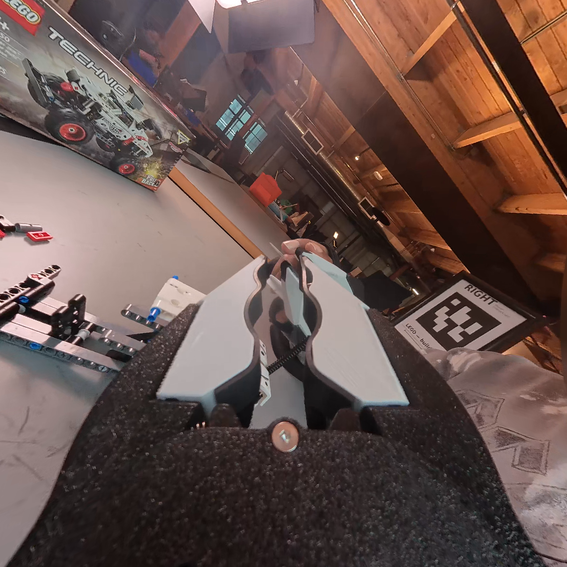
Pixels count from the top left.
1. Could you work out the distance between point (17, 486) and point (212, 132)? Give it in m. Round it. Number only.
4.90
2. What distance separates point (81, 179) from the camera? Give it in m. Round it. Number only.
0.34
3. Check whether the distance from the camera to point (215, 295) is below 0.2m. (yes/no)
Yes
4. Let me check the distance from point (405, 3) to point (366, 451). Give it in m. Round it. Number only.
4.48
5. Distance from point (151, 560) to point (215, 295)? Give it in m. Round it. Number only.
0.07
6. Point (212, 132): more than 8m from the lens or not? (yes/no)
No
